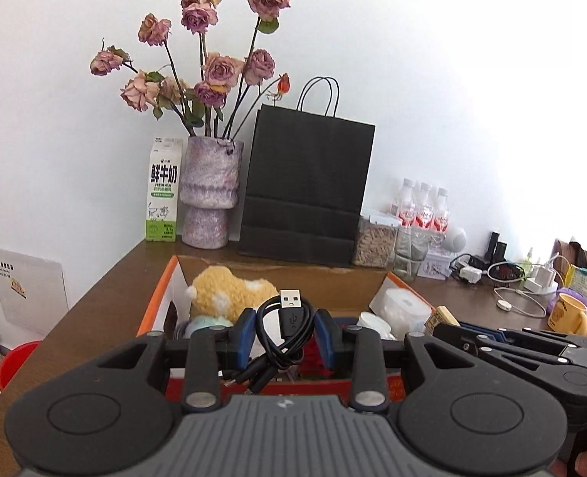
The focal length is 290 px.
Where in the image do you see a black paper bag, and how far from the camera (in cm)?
(307, 191), 60.0 cm

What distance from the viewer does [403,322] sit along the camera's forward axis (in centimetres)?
29.1

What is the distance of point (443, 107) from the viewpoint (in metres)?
0.682

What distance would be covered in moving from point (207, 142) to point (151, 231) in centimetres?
23.6

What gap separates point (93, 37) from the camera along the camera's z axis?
1.661ft

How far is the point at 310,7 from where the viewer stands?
56.9 cm

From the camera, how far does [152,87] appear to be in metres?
0.414

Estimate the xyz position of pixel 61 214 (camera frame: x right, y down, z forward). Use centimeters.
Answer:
(-67.4, -7.4, 63.6)

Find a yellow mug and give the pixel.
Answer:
(567, 314)

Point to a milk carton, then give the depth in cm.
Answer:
[162, 191], 57.4 cm

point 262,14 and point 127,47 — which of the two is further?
point 127,47

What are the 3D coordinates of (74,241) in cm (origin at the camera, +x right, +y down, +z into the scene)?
(-63.9, 0.4, 66.3)

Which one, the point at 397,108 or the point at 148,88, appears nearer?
the point at 148,88

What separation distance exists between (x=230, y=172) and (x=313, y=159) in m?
0.173

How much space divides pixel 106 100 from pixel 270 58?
46.3 centimetres

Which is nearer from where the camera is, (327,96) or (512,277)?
(327,96)

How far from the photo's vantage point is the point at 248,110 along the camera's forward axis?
0.617 meters

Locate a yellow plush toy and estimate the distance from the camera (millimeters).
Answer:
(231,293), 286 millimeters

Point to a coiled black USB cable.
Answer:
(285, 326)

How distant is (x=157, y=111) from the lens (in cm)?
46.4

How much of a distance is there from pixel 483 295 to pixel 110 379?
75.1cm

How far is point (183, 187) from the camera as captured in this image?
578 millimetres

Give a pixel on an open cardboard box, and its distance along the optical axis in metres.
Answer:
(327, 282), 0.417 metres
